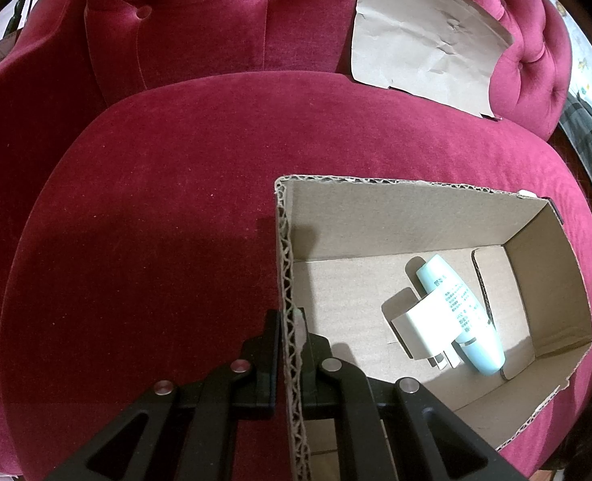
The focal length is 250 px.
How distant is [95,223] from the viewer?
14.7 centimetres

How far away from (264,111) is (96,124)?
231 mm

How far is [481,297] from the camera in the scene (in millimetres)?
140

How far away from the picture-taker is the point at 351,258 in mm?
148

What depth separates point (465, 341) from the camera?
0.360 feet

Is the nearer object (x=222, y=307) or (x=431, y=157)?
(x=222, y=307)

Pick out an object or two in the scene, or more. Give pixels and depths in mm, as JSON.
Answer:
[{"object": "brown cardboard box", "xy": [408, 216], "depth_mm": 114}]

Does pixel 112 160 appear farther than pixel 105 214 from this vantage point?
Yes

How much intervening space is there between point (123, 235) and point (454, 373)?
0.240 m

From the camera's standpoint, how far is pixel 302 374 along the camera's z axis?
0.065 meters

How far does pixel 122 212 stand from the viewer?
0.502ft

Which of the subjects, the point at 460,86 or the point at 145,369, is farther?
the point at 460,86

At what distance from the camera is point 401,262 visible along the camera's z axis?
0.491ft

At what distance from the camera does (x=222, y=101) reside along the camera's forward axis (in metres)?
0.232

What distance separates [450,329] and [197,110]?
0.287 meters

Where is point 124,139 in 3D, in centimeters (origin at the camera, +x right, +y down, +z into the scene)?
(-17.8, -11.0, 19.9)

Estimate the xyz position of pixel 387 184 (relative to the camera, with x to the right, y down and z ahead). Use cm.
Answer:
(3.7, -2.3, 9.4)

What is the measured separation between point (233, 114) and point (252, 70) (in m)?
0.151
